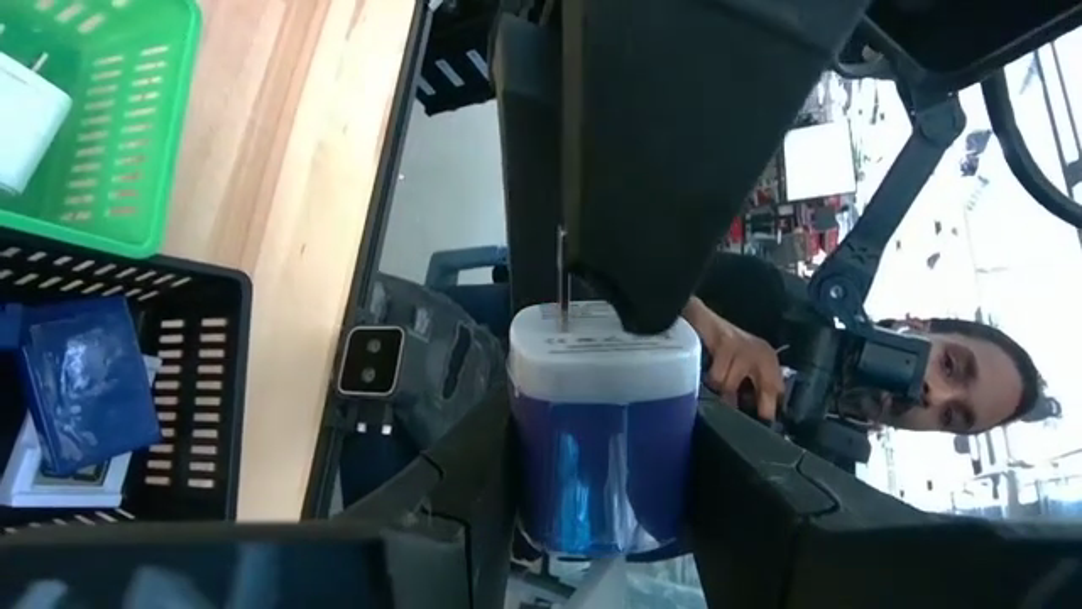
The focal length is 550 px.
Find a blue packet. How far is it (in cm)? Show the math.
Position in the image: (85, 381)
Edge pixels: (74, 300), (101, 464)
Size in the image = √((101 - 74)² + (464 - 300)²) = 166 px
Physical size ≈ 6.2 cm
Depth = focal length · physical size / size in the image = 550 · 6.2 / 166 = 20.5 cm
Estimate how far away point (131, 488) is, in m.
0.235
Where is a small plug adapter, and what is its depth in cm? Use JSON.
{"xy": [604, 423], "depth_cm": 7.9}
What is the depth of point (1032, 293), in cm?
306.0
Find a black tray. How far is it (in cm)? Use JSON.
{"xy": [186, 322], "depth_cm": 24.2}
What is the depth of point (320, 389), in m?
0.334
